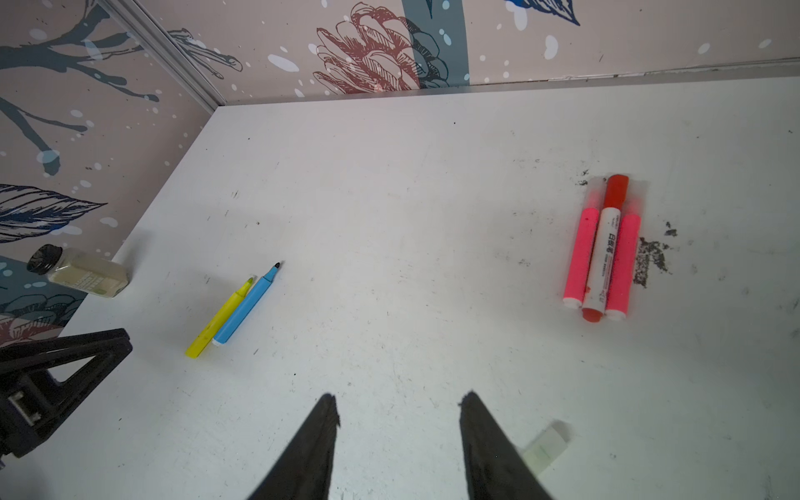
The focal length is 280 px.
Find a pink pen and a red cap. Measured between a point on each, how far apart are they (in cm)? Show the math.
Pink pen: at (590, 216), depth ~ 27.8 cm
Red cap: at (618, 181), depth ~ 28.1 cm
Offset in the image plane ~ 4.5 cm
Depth offset = 28.1 - 27.8 = 0.3 cm
Straight-line distance = sqrt(offset in the image plane**2 + depth offset**2) = sqrt(4.5**2 + 0.3**2) = 4.5 cm
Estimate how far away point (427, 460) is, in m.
0.248
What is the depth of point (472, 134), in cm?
38.7
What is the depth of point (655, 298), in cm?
24.4
